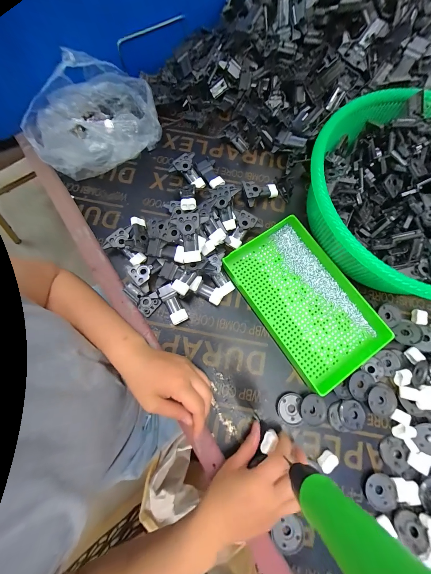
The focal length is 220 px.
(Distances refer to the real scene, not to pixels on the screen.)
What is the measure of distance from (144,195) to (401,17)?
1.750 ft

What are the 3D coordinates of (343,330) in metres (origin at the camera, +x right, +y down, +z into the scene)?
(0.206, 0.069, 0.348)

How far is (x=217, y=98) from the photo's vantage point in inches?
18.31

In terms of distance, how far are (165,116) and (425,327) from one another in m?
0.623

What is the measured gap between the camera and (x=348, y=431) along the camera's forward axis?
0.321 m

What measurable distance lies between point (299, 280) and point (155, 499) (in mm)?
621

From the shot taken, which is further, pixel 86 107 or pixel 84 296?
pixel 86 107

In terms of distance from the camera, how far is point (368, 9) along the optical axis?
1.179 feet

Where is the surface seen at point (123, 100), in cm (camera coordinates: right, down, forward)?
(-17.8, -35.8, 41.6)

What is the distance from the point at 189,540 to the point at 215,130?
2.194 ft

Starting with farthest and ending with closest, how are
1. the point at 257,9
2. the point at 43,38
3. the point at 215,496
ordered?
the point at 257,9
the point at 43,38
the point at 215,496

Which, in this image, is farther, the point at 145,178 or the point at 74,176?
the point at 145,178

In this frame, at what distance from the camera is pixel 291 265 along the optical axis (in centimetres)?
37.0

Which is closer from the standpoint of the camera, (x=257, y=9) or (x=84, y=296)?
(x=84, y=296)

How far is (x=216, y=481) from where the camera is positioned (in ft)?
0.905

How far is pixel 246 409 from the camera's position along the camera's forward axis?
326 millimetres

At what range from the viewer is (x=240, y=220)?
377 millimetres

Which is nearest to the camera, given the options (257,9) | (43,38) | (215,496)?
(215,496)

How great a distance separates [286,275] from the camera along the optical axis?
36.7cm

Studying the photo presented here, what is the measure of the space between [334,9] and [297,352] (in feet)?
1.931

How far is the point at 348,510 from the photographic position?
0.463ft

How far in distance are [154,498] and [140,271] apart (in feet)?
1.862

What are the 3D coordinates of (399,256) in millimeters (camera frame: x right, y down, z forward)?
(282, -46, 331)
